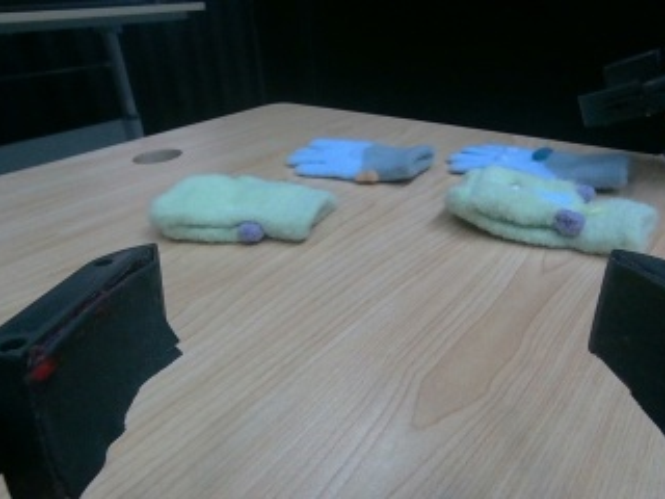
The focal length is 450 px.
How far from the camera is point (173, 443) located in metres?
0.16

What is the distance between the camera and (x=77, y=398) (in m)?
0.07

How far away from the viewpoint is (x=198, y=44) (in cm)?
204.0

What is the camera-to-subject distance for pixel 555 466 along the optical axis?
142mm

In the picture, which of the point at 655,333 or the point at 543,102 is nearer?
the point at 655,333

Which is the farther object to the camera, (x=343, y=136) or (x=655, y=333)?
(x=343, y=136)

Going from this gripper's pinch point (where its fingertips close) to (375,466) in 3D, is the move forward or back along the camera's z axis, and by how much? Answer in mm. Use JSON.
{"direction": "forward", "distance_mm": 33}

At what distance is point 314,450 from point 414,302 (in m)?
0.09

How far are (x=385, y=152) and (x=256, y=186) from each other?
0.416 ft

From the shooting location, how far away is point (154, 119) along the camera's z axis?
6.926 ft

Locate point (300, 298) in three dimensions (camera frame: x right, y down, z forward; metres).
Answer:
(-0.017, 0.025, 0.232)

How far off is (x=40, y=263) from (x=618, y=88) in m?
0.40

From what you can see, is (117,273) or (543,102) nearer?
(117,273)

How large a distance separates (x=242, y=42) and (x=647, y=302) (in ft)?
7.42

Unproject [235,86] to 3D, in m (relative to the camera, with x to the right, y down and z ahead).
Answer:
(-0.464, -0.783, 2.166)

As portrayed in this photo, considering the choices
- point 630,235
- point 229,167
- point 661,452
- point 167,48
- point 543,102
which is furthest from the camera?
point 167,48

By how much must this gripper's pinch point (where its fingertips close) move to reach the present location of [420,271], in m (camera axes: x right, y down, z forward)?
(0.038, 0.004, 0.134)

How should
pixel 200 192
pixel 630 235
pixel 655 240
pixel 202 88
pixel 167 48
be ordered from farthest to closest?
pixel 202 88, pixel 167 48, pixel 200 192, pixel 655 240, pixel 630 235

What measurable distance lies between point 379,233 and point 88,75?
71.58 inches

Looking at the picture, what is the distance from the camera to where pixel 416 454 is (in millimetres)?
149

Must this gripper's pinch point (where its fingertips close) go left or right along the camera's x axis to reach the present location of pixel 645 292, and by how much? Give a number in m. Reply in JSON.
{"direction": "right", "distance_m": 0.044}

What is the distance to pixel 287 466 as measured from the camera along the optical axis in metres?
0.15

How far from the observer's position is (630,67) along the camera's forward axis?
0.36 meters

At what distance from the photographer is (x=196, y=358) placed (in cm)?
19.7

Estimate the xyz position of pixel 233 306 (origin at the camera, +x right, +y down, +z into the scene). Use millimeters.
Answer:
(-50, 29, 229)

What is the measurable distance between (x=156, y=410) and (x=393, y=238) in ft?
0.55

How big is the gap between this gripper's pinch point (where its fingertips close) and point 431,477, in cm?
7.3
